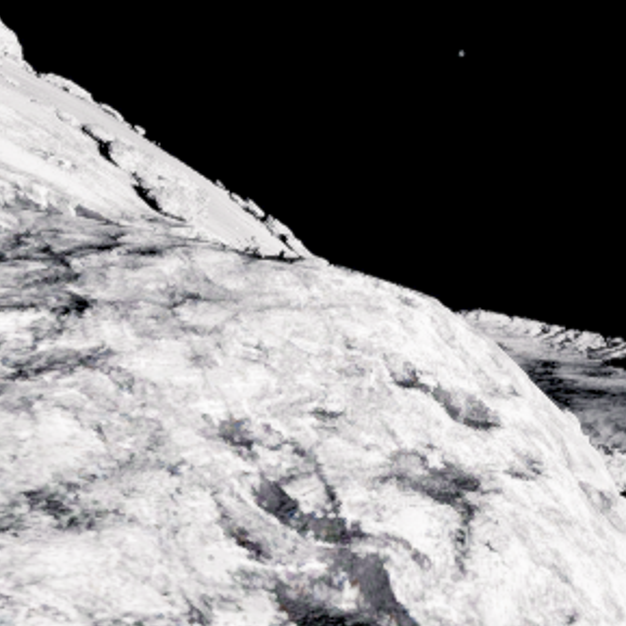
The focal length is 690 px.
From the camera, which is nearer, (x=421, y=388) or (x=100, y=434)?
(x=100, y=434)

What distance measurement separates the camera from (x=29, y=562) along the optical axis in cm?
367

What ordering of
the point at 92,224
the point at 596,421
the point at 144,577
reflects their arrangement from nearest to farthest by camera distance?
1. the point at 144,577
2. the point at 92,224
3. the point at 596,421

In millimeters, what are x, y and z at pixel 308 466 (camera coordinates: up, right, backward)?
(-1110, 10, -5432)

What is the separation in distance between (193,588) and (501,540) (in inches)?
98.6

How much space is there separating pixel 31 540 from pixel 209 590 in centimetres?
95

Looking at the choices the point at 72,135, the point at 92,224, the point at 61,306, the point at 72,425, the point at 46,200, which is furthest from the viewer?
the point at 72,135

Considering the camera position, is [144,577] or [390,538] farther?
[390,538]

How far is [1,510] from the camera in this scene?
12.9 feet

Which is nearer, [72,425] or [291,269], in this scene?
[72,425]

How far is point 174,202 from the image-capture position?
14.8 m

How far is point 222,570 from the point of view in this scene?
14.1 feet

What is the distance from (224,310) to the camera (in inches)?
257

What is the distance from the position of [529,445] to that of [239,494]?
3400mm

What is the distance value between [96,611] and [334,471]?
87.5 inches

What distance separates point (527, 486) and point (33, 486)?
414 cm

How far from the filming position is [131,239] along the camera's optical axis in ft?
25.9

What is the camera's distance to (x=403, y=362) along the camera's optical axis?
685 centimetres

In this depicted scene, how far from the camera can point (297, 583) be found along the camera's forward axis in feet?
15.0

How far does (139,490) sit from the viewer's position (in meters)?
4.53

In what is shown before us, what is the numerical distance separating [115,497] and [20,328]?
1.78 metres

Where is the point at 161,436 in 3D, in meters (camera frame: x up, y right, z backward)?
(-0.80, -0.98, -5.06)

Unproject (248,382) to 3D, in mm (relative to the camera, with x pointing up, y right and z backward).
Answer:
(-523, -481, -5867)
